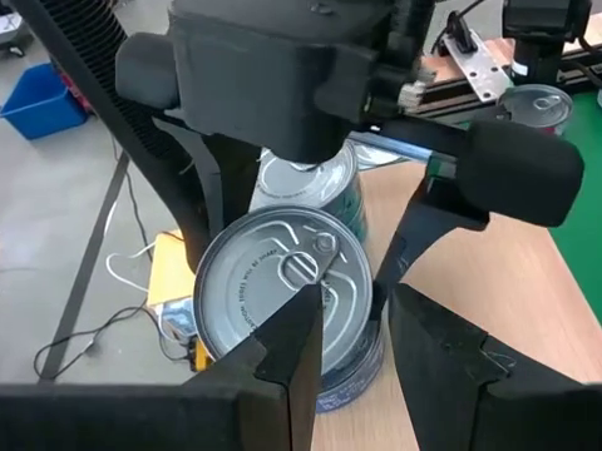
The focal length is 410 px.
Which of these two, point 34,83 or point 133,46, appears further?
point 34,83

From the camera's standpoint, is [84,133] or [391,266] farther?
[84,133]

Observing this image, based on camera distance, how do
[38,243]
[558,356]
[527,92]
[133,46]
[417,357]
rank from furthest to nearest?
[38,243]
[527,92]
[558,356]
[133,46]
[417,357]

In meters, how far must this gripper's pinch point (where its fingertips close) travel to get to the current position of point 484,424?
0.06

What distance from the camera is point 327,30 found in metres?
0.10

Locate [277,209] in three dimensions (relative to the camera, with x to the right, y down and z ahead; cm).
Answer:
(-1.1, -0.8, 20.3)

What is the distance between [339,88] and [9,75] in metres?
4.16

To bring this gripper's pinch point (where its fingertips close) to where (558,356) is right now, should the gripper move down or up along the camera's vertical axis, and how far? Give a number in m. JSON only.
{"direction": "down", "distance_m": 0.049}

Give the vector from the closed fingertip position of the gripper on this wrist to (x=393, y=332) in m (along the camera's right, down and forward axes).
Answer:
(0.007, 0.006, -0.010)

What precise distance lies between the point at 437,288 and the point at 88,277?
1.84m

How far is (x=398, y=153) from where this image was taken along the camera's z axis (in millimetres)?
165

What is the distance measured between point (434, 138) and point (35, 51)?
4315 millimetres

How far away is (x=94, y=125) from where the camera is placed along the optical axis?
2570 mm

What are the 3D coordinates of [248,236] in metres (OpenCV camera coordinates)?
(-0.026, 0.005, 0.203)

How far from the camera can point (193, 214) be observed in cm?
106.1

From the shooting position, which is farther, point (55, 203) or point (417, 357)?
point (55, 203)

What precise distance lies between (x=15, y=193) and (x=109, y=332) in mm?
1269

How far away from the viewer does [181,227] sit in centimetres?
114.5

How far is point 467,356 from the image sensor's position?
0.211 feet

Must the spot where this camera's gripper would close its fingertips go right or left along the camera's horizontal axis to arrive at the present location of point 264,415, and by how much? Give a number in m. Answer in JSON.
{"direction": "left", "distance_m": 0.019}

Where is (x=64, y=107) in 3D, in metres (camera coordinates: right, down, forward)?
(-1.449, -0.728, 2.547)

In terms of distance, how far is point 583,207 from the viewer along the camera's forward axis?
418 mm

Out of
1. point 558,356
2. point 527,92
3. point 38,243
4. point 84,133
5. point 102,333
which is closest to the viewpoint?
point 558,356

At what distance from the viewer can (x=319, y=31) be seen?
10.0cm

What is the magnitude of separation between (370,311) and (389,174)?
0.16m

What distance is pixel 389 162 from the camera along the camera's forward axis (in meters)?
0.33

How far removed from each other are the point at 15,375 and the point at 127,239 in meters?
0.66
